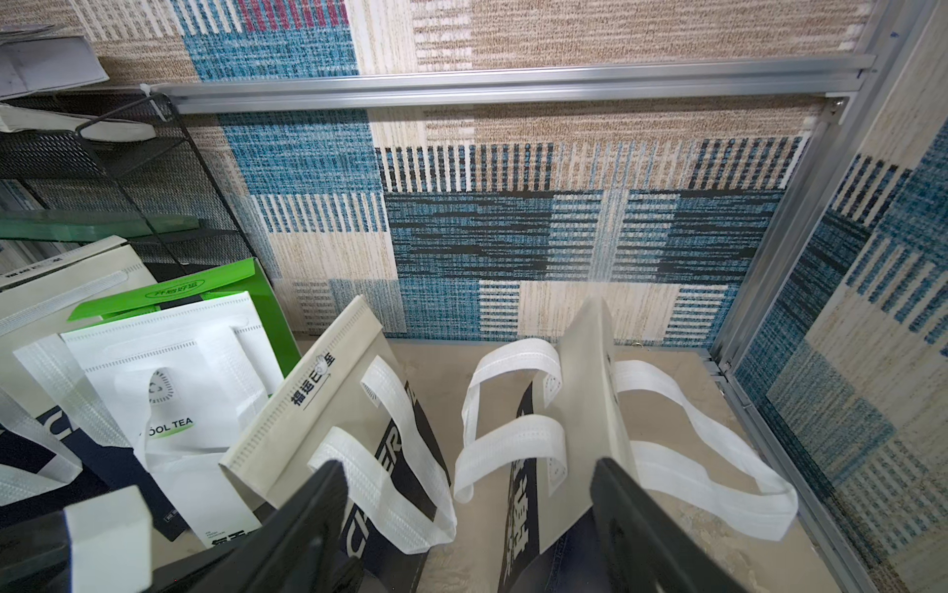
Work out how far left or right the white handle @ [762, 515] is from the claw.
176 millimeters to the right

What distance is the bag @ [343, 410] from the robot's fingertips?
roughly 154 millimeters

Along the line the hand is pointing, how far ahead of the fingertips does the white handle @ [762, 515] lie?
roughly 63 millimeters

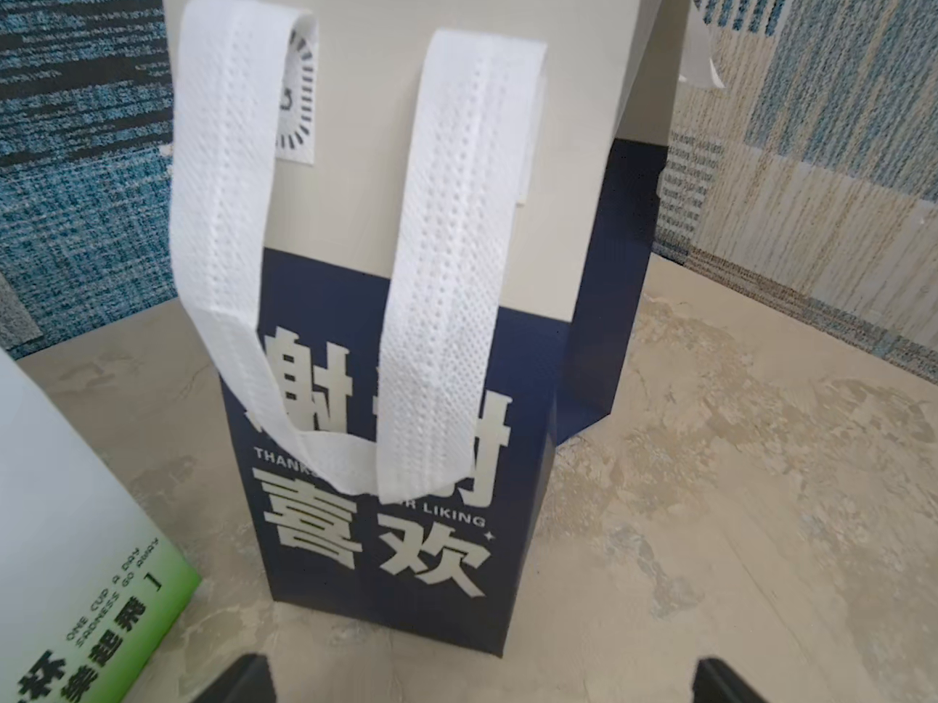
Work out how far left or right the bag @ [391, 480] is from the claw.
26 millimeters to the left

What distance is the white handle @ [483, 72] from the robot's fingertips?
roughly 114 millimeters

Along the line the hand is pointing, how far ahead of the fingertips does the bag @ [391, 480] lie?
roughly 48 millimeters

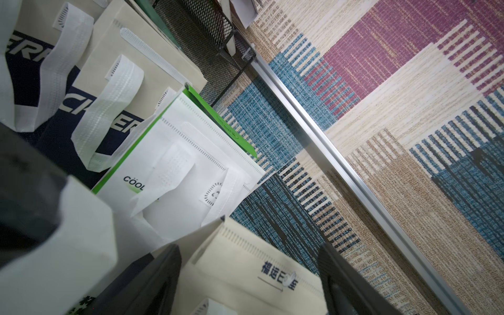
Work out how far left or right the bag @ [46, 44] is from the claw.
203 millimeters to the left

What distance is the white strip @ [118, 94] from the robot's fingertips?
roughly 192 millimeters

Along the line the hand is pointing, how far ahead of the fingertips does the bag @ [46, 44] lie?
roughly 139 millimeters

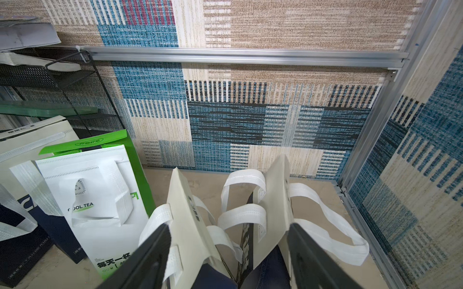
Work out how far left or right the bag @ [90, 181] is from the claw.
237 millimeters to the left

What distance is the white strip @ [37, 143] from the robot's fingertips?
roughly 409 millimeters

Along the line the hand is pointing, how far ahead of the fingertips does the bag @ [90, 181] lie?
roughly 156 millimeters

